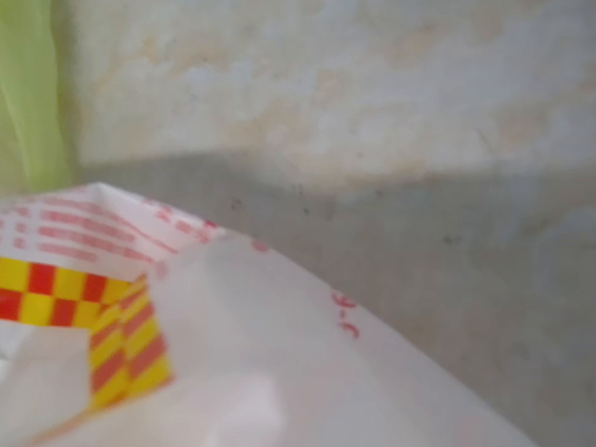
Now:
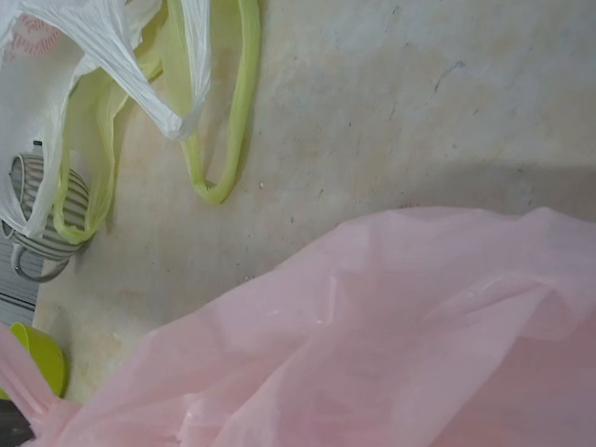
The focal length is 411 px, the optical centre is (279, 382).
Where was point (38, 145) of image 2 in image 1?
out of view
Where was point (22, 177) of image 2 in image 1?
out of view
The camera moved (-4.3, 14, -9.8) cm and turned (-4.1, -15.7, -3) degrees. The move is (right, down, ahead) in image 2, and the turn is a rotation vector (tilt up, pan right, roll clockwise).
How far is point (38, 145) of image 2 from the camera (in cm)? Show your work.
In image 1: out of view, so can't triangulate
Estimated depth ≈ 41.6 cm
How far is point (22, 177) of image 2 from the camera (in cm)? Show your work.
In image 1: out of view, so can't triangulate
Estimated depth ≈ 41.2 cm
